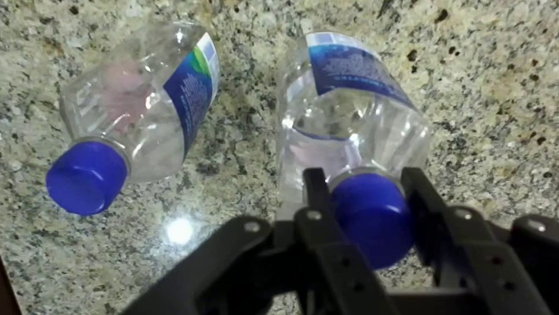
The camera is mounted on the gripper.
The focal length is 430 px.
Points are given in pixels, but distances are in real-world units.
what is distance between the spot at pixel (2, 120) and the spot at pixel (74, 108)
Estimated: 0.219 meters.

Are the camera and the spot at pixel (146, 191) more than 0.2 meters apart? (Y/N)
Y.

Does the gap between the lens and the spot at pixel (74, 108) exceed 0.4 meters? (Y/N)
N.

The spot at pixel (157, 32) and the spot at pixel (254, 131): which one is nearer to the camera?
I'd say the spot at pixel (157, 32).

What depth would a depth sensor at the camera report for the spot at pixel (553, 132)?
It's 0.362 meters away.

Need depth of the spot at pixel (2, 120) from the camera.
It's roughly 0.384 meters from the lens.

what depth is the spot at pixel (472, 99) at
It's 0.350 meters away.

